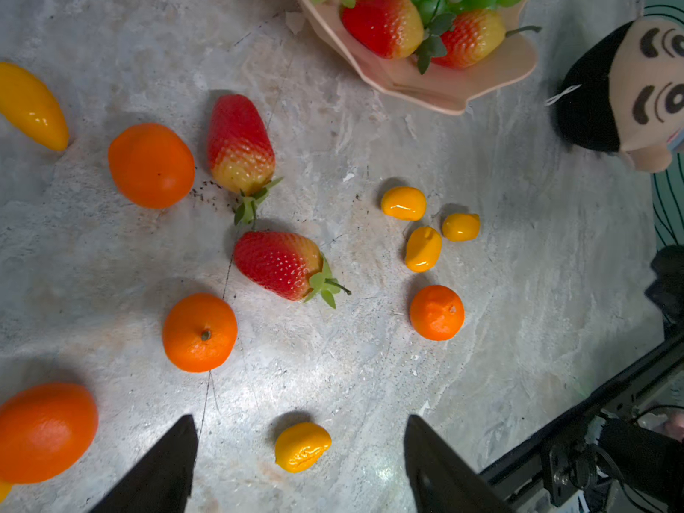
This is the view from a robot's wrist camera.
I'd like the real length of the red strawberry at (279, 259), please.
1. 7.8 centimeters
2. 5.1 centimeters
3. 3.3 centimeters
1
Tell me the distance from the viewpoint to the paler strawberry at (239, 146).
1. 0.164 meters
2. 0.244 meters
1
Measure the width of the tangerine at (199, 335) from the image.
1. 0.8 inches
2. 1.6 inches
2
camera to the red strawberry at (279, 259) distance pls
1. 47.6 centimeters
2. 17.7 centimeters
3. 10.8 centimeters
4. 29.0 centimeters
2
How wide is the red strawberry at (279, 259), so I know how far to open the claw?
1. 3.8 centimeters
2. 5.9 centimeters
1
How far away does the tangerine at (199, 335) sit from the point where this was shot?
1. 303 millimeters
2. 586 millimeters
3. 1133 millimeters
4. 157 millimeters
4
